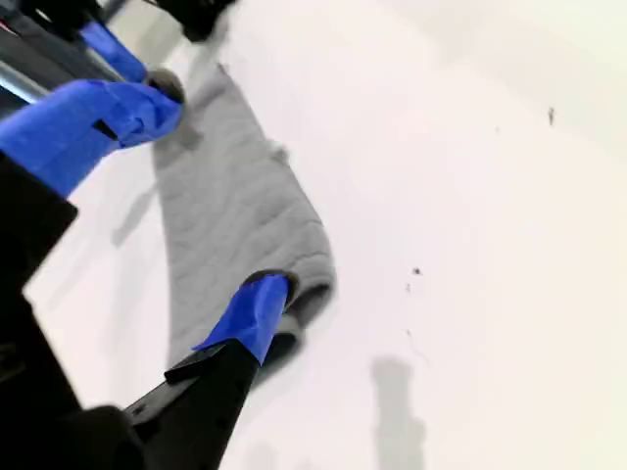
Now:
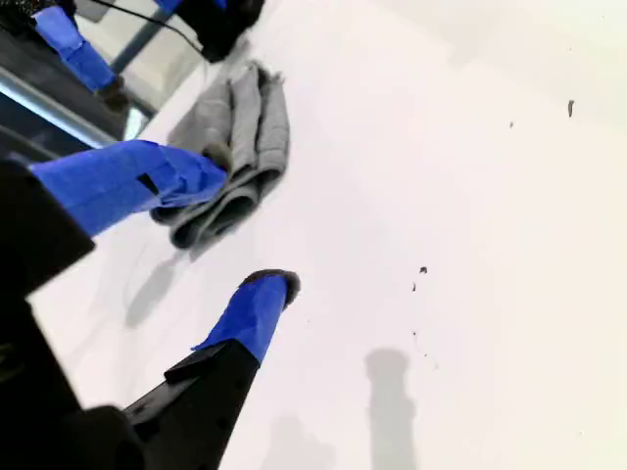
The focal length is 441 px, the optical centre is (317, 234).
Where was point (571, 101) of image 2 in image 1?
[551, 109]
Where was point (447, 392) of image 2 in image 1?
[442, 388]
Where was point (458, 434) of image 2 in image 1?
[454, 428]
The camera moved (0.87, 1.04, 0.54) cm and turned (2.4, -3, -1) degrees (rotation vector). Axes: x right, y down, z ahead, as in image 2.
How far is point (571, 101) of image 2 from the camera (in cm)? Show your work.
In image 1: (551, 109)
Lens distortion: small
Corrected for the turn = (551, 109) rotated by (-2.4, 3, 1) degrees = (581, 130)
Shift in y = 130 - 101 = 29 px
Pixels from centre = 130 - 234 = -104 px
Depth = (focal length * move down - pixels from centre * move ahead) / shift = (441 * 1.04 - (-104) * 0.54) / 29 = (458.64 - (-56.16)) / 29 = 514.8 / 29 = 17.8 cm
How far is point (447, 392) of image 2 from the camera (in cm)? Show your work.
In image 1: (442, 388)
Lens distortion: small
Corrected for the turn = (442, 388) rotated by (-2.4, 3, 1) degrees = (467, 414)
Shift in y = 414 - 392 = 22 px
Pixels from centre = 414 - 234 = 180 px
Depth = (focal length * move down - pixels from centre * move ahead) / shift = (441 * 1.04 - 180 * 0.54) / 22 = (458.64 - 97.2) / 22 = 361.44 / 22 = 16.4 cm
